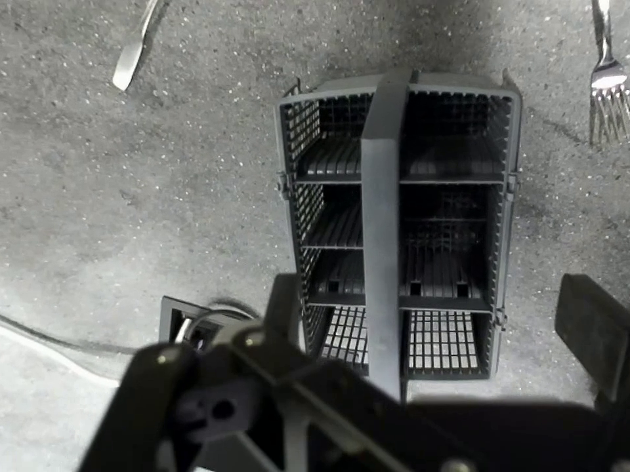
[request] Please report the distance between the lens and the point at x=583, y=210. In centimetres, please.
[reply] The camera is 41.6 centimetres from the point at x=583, y=210.
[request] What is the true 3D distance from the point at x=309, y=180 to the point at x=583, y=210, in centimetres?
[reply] approx 25.3 centimetres
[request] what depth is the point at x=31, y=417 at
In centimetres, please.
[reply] 71.2 centimetres, roughly.
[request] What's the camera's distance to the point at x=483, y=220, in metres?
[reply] Maybe 0.382 metres.
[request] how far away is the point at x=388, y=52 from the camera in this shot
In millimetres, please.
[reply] Estimated at 395 millimetres.
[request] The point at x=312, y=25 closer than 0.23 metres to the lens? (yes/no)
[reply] No.
